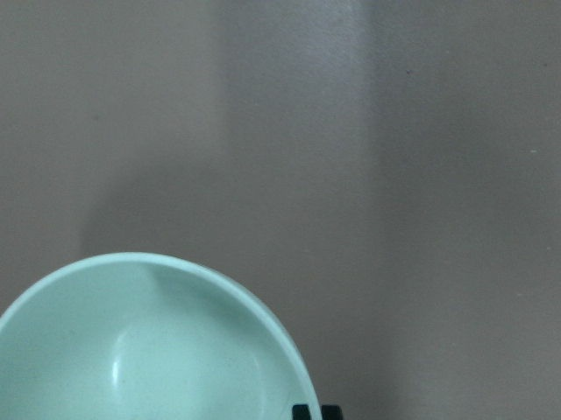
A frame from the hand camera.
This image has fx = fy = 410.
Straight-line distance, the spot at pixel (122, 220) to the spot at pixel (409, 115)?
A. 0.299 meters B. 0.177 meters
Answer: B
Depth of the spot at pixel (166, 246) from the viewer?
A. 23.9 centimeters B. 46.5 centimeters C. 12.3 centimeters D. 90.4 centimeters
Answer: A
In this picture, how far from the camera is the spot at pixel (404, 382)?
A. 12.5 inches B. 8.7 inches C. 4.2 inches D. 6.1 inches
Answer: B
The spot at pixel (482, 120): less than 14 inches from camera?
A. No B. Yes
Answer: B
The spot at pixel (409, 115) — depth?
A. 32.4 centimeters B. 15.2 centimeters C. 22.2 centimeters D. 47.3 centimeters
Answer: C
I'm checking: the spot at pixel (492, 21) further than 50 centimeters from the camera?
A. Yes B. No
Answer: B
